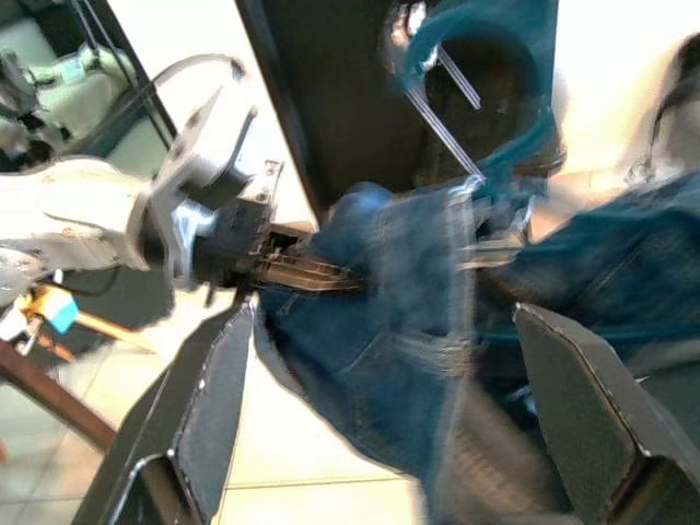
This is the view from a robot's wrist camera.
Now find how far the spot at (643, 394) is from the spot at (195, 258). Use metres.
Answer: 0.242 metres
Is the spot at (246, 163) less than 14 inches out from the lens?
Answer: yes
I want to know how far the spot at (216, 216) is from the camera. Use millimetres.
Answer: 272 millimetres
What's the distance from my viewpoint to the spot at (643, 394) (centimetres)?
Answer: 7.5 centimetres
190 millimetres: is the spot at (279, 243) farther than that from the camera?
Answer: yes
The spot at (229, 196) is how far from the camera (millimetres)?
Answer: 235 millimetres
